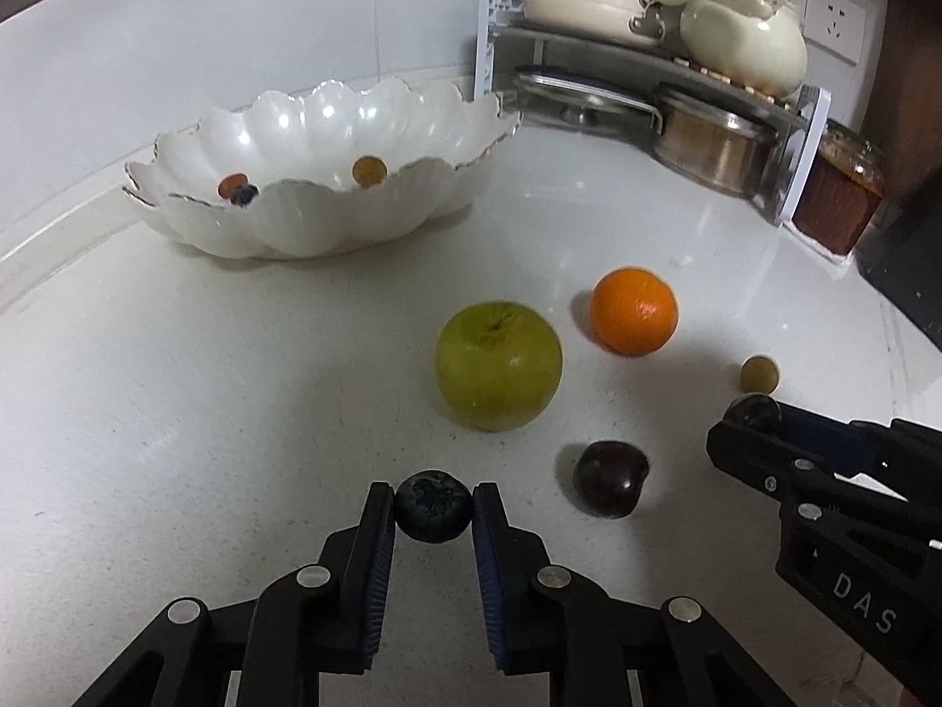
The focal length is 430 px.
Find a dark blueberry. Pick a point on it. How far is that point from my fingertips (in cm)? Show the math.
Where the fingertips would meet: at (432, 497), depth ≈ 13.1 cm
Dark blueberry: at (431, 502), depth ≈ 11.5 cm
Forward = object depth − fingertip depth = 11.5 − 13.1 = -1.6 cm
Right of the fingertips ≈ 0.0 cm
Down from the fingertips ≈ -0.3 cm
Total distance = √(forward² + right² + down²) = √((-1.6)² + 0.0² + (-0.3)²) = 1.6 cm
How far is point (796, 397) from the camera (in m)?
0.183
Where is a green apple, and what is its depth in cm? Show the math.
Pixel: (498, 353)
Opposite edges: (499, 301), (499, 431)
Size in pixels = 431 − 301 = 130 px
Physical size ≈ 4.7 cm
Depth = focal length × physical size ÷ size in pixels = 430 × 4.7 ÷ 130 = 15.5 cm
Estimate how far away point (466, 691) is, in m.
0.109
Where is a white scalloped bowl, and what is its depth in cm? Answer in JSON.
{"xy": [298, 149], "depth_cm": 34.7}
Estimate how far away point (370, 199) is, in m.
0.189
